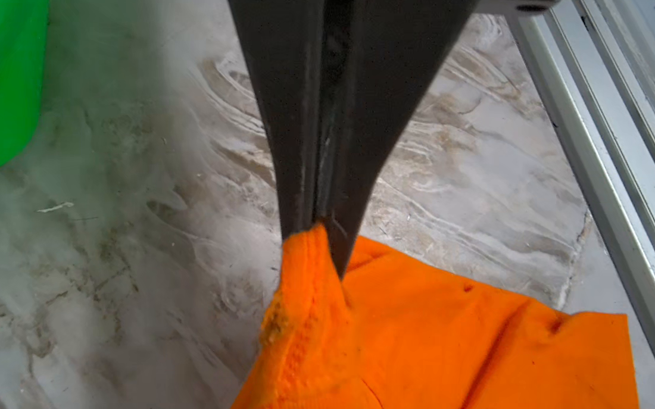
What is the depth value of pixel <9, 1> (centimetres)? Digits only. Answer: 13.2
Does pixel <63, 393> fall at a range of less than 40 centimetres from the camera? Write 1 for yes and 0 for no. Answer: 1
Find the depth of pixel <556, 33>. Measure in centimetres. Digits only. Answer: 32.4
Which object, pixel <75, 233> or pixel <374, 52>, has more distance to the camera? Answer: pixel <75, 233>
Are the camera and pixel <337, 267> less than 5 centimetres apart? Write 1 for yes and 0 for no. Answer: 0
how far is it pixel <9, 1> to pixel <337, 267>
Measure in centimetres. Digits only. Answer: 14.8
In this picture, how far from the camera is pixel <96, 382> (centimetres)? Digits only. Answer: 16.6
